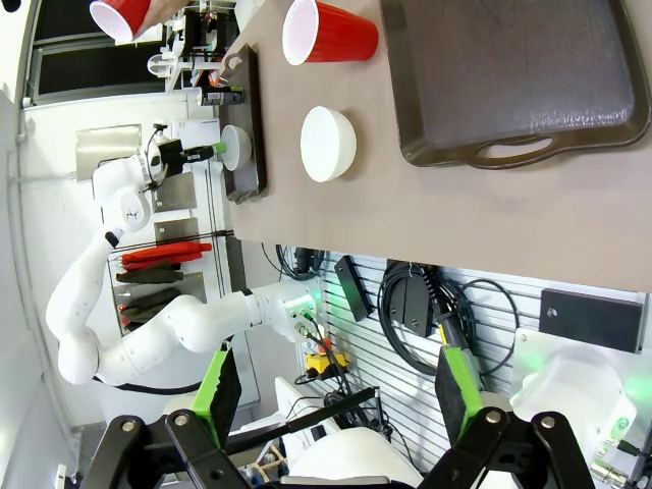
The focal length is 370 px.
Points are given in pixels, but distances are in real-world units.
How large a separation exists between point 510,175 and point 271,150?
0.587m

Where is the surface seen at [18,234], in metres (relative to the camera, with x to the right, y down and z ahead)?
(-3.594, -0.204, 3.166)

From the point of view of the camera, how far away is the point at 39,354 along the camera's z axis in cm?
323.0

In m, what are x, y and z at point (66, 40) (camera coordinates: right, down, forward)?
(-3.425, -2.749, 3.321)

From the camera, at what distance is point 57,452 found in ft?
9.573

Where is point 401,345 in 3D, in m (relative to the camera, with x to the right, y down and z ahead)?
(0.146, 0.193, 0.739)

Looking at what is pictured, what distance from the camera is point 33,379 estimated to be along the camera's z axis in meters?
2.914

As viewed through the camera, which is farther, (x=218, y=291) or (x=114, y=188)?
(x=218, y=291)

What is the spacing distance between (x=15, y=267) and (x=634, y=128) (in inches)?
185.97

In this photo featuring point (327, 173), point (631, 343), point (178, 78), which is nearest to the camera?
point (631, 343)

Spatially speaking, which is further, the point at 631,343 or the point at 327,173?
the point at 327,173

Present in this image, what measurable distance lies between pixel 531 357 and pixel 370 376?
18.80 inches

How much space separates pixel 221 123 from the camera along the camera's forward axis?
104.4 cm

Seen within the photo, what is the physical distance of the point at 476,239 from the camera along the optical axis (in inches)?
15.07

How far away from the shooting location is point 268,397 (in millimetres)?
4471

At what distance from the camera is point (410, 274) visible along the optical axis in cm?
66.1

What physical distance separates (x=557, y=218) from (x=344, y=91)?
1.221 ft

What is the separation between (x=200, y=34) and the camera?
2.457 meters

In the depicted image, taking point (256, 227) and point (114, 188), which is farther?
point (256, 227)

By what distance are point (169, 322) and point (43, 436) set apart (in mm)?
3692

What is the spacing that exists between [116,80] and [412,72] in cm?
478.2

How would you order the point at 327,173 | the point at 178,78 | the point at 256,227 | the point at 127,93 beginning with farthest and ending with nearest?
the point at 127,93 > the point at 178,78 > the point at 256,227 > the point at 327,173

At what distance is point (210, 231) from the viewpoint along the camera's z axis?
4.215 m
